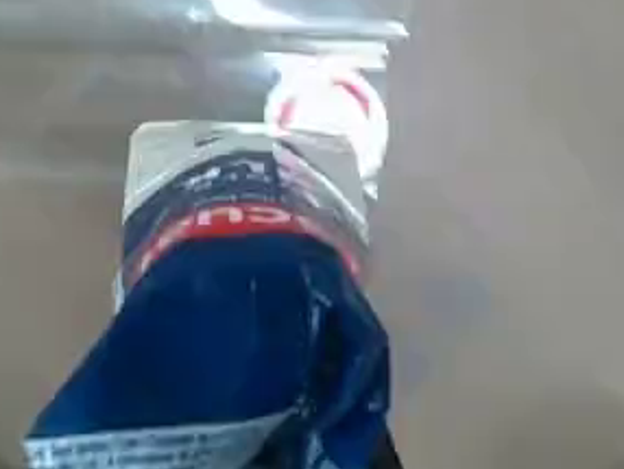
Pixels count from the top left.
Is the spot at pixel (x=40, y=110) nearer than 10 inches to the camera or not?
no
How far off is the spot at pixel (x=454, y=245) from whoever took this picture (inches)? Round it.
20 inches.
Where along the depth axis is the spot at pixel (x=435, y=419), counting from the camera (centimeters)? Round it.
Somewhere near 52 centimeters.
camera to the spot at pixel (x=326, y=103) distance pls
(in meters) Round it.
Roughly 0.38 meters.
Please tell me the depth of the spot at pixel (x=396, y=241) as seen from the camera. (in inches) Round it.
I'd estimate 20 inches.
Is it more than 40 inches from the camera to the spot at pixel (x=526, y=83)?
no
